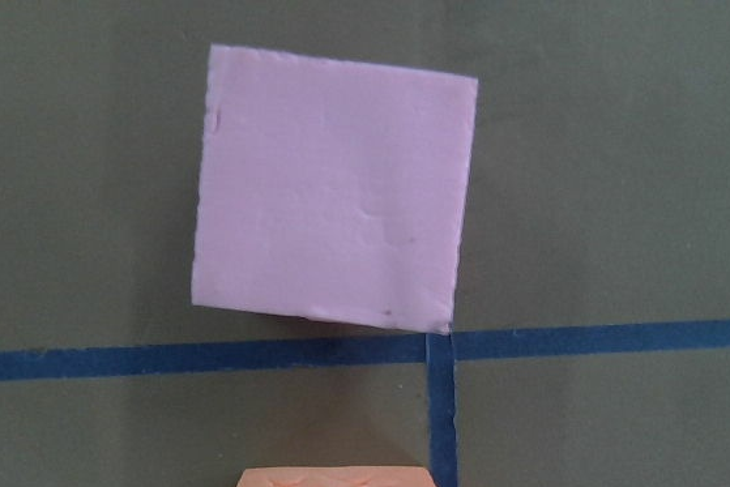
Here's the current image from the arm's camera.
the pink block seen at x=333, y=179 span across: 62 mm
